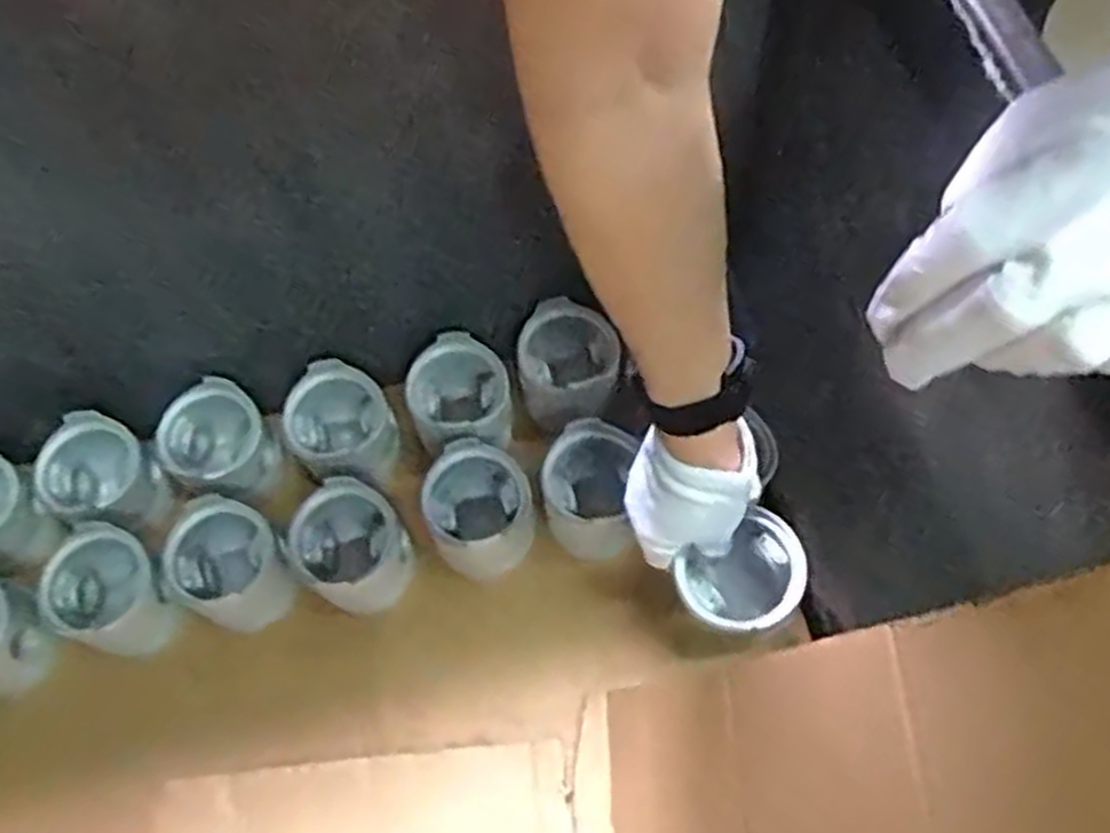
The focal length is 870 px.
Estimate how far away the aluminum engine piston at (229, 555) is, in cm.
69.4
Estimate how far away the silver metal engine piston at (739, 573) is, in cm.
60.2
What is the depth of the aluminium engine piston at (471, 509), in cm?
69.9
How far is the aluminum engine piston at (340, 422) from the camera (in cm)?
72.8
